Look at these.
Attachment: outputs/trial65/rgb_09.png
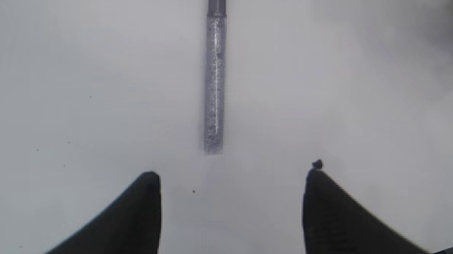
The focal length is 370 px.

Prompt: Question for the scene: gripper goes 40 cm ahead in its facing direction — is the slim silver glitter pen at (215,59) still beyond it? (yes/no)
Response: no

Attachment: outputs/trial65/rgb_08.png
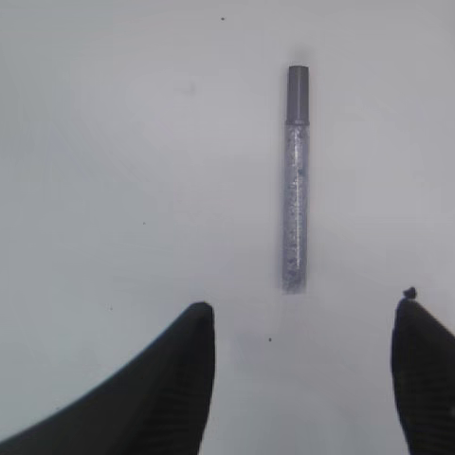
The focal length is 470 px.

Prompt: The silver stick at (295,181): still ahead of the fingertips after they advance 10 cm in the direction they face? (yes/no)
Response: yes

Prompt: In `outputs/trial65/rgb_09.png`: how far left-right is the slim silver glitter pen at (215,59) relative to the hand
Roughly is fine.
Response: left 1 cm

